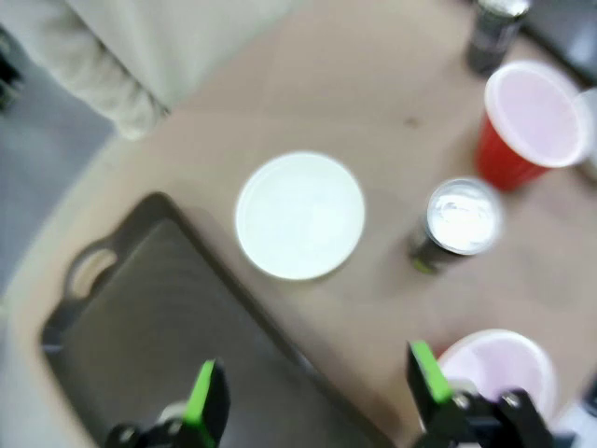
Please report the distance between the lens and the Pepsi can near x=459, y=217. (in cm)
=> Approx. 19.9 centimetres
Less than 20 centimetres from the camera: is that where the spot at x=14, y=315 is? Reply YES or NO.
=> NO
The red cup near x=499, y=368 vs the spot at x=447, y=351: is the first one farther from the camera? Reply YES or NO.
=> NO
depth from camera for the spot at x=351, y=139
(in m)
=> Approx. 0.344 metres
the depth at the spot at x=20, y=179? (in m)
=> Approx. 1.622 metres
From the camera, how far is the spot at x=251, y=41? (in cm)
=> Approx. 40.1 centimetres
